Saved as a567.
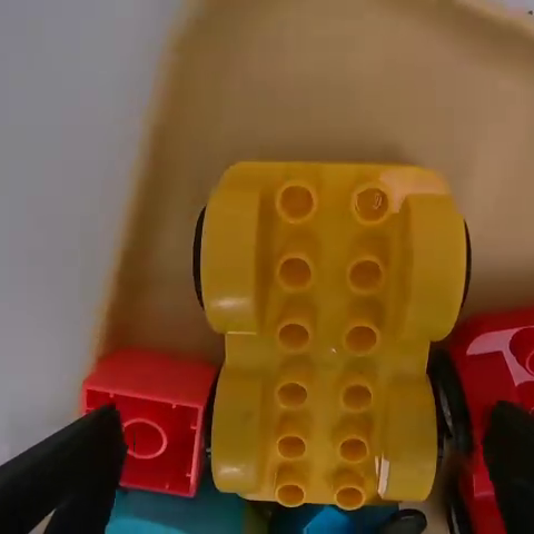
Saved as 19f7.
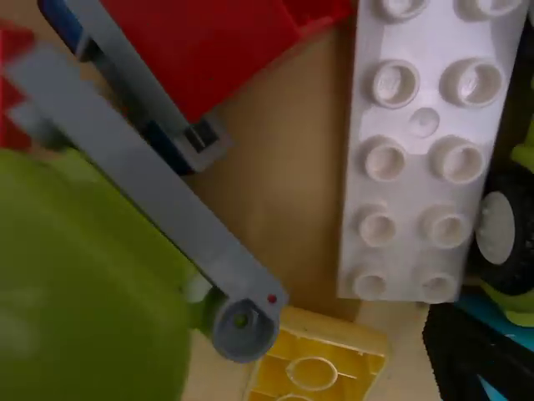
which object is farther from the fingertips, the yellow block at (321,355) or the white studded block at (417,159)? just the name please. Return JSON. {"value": "white studded block"}
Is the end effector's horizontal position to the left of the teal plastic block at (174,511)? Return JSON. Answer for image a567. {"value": false}
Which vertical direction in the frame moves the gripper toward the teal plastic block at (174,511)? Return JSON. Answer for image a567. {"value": "down"}
